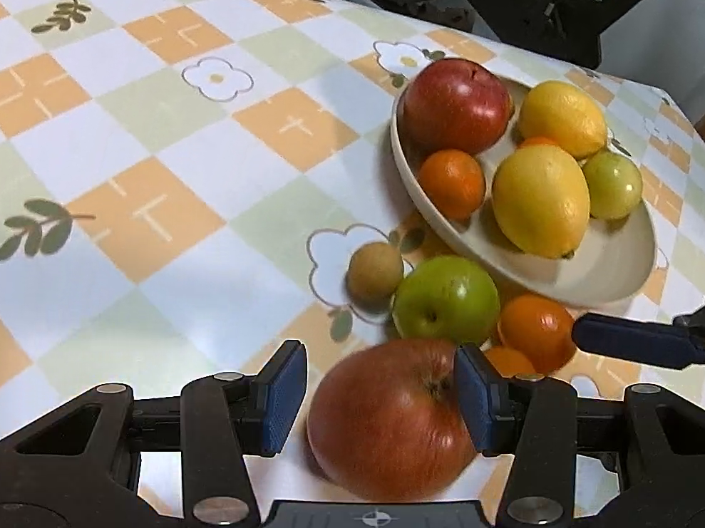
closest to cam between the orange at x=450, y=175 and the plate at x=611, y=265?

The orange is the nearer one.

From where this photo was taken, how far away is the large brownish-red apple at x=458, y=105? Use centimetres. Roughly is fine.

28 cm from the camera.

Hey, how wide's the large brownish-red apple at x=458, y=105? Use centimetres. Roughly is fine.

I'd say 6 cm.

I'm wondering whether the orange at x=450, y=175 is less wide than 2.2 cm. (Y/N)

N

